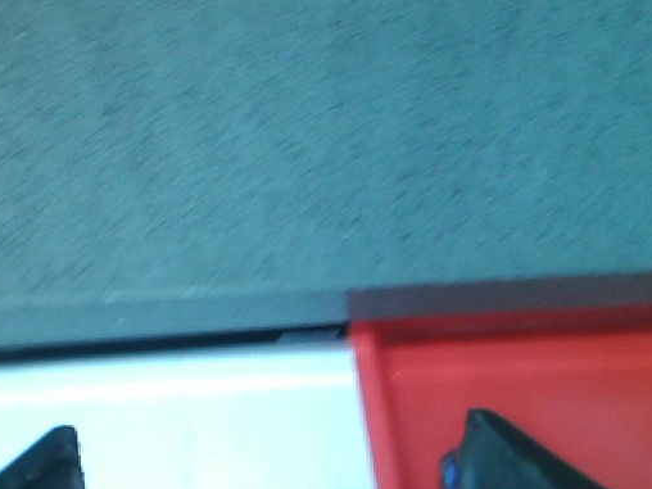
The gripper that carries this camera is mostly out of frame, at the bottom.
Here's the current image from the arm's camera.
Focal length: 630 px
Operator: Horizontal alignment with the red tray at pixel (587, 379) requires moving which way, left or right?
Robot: right
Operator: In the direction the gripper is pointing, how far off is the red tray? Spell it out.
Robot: twenty-three centimetres
